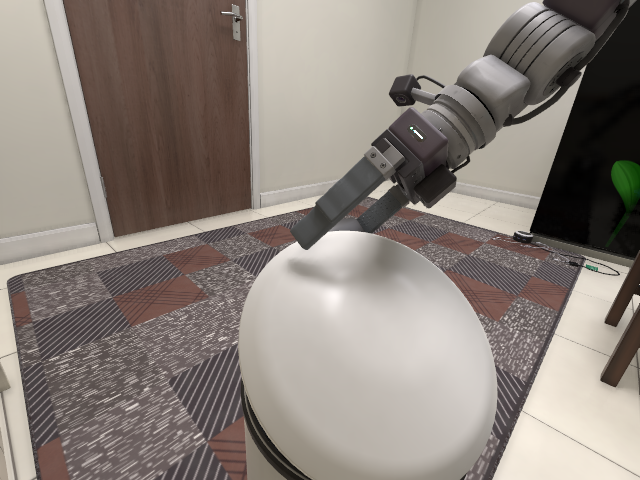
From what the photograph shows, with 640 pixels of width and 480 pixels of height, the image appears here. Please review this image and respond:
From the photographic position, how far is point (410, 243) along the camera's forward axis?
5.266ft

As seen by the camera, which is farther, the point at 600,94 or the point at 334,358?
the point at 600,94

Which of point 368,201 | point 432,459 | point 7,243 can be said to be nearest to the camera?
point 432,459

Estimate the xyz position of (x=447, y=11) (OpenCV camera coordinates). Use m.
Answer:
(1.038, -1.860, 2.493)

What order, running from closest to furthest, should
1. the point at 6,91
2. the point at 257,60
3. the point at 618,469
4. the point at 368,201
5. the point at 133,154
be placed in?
the point at 618,469
the point at 6,91
the point at 133,154
the point at 257,60
the point at 368,201

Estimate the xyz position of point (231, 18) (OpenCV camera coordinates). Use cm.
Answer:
(-44.6, -111.6, 154.3)

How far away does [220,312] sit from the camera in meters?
0.978

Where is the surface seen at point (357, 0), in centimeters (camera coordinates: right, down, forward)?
(26.0, -166.0, 212.3)

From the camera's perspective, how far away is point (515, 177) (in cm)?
246.0

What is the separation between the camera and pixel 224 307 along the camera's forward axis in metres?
1.003

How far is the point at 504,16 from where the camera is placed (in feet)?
7.403

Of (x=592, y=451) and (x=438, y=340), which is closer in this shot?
(x=438, y=340)

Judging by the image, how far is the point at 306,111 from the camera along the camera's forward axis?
6.845 feet

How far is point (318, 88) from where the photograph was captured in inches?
82.81

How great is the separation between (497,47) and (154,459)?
0.798 metres

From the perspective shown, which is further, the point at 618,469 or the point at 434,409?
the point at 618,469

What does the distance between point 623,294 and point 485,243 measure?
69.2cm

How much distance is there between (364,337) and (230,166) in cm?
171.3

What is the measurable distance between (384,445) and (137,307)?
987 millimetres

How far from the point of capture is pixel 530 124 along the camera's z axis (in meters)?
2.311

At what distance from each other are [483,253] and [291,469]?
5.090 feet

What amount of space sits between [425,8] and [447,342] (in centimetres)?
319.9

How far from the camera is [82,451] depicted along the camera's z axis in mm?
571
